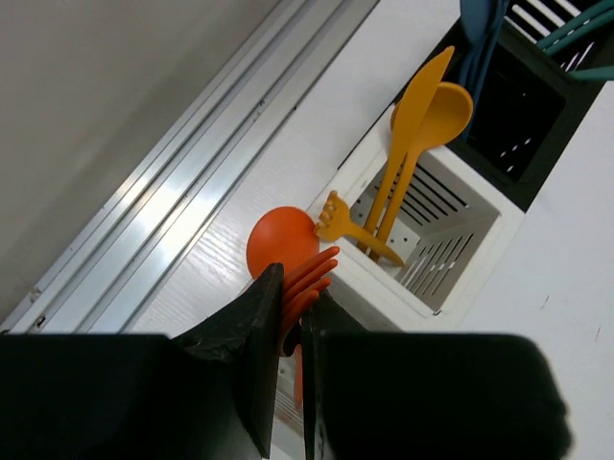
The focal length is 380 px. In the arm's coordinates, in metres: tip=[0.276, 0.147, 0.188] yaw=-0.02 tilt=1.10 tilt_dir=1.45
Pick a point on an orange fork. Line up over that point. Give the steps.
Orange fork: at (312, 273)
Going straight down, the gripper lands at: (291, 275)
Gap right in the picture ≈ 0.005 m
Gap up in the picture ≈ -0.001 m
Picture right, in the arm's axes = (cos(yaw), sin(yaw)) = (cos(-0.02), sin(-0.02)) = (1.000, -0.020)
Picture up, in the arm's axes = (-sin(yaw), cos(yaw)) = (0.020, 1.000)
Move = gap right × picture right + gap up × picture up = 0.005 × (1.000, -0.020) + (-0.001) × (0.020, 1.000) = (0.005, -0.001) m
Goal = tip + move = (0.276, 0.147) + (0.005, -0.001) = (0.281, 0.146) m
Length of the move = √(0.005² + (-0.001)²) = 0.005 m
Lined up before moving (within 0.02 m)? 0.005 < 0.02, so yes
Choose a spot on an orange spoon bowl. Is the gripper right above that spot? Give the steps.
Orange spoon bowl: at (279, 239)
Going straight down, the gripper lands at: (291, 275)
Gap right in the picture ≈ -0.002 m
Gap up in the picture ≈ 0.019 m
Picture right, in the arm's axes = (cos(yaw), sin(yaw)) = (cos(-0.02), sin(-0.02)) = (1.000, -0.020)
Picture up, in the arm's axes = (-sin(yaw), cos(yaw)) = (0.020, 1.000)
Move = gap right × picture right + gap up × picture up = -0.002 × (1.000, -0.020) + 0.019 × (0.020, 1.000) = (-0.002, 0.019) m
Goal = tip + move = (0.276, 0.147) + (-0.002, 0.019) = (0.274, 0.166) m
Length of the move = √((-0.002)² + 0.019²) = 0.019 m
Lined up (within 0.02 m)? 0.019 < 0.02, so yes
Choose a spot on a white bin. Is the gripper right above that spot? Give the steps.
White bin: at (413, 302)
Going straight down, the gripper lands at: (291, 275)
Gap right in the picture ≈ 0.073 m
Gap up in the picture ≈ -0.009 m
Picture right, in the arm's axes = (cos(yaw), sin(yaw)) = (cos(-0.02), sin(-0.02)) = (1.000, -0.020)
Picture up, in the arm's axes = (-sin(yaw), cos(yaw)) = (0.020, 1.000)
Move = gap right × picture right + gap up × picture up = 0.073 × (1.000, -0.020) + (-0.009) × (0.020, 1.000) = (0.073, -0.010) m
Goal = tip + move = (0.276, 0.147) + (0.073, -0.010) = (0.349, 0.137) m
Length of the move = √(0.073² + (-0.010)²) = 0.074 m
Lined up (within 0.02 m)? 0.074 ≥ 0.02, so no
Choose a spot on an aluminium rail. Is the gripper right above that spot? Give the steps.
Aluminium rail: at (174, 212)
Going straight down, the gripper lands at: (291, 275)
Gap right in the picture ≈ -0.077 m
Gap up in the picture ≈ 0.071 m
Picture right, in the arm's axes = (cos(yaw), sin(yaw)) = (cos(-0.02), sin(-0.02)) = (1.000, -0.020)
Picture up, in the arm's axes = (-sin(yaw), cos(yaw)) = (0.020, 1.000)
Move = gap right × picture right + gap up × picture up = -0.077 × (1.000, -0.020) + 0.071 × (0.020, 1.000) = (-0.076, 0.073) m
Goal = tip + move = (0.276, 0.147) + (-0.076, 0.073) = (0.200, 0.220) m
Length of the move = √((-0.076)² + 0.073²) = 0.105 m
Lined up (within 0.02 m)? 0.105 ≥ 0.02, so no
